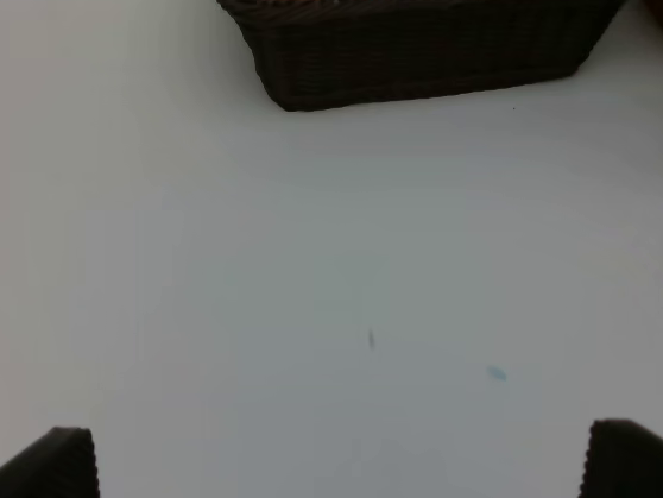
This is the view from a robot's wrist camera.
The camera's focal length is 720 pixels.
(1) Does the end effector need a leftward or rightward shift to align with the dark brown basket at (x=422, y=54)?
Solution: Right.
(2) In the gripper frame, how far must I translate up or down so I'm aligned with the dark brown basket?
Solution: Up: 25 millimetres.
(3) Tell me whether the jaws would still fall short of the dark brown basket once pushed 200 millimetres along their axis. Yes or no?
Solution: Yes.
